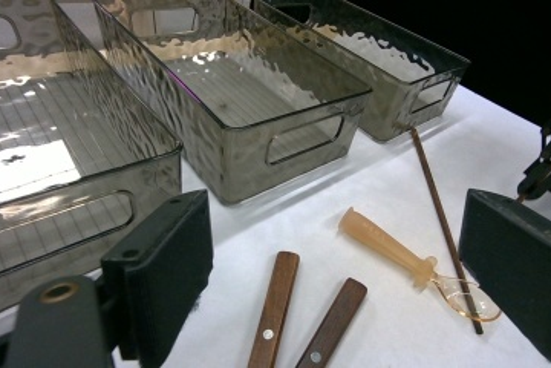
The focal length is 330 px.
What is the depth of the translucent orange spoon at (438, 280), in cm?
24.0
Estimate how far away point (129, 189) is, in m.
0.18
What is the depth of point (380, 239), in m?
0.26
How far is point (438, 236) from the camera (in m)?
0.29
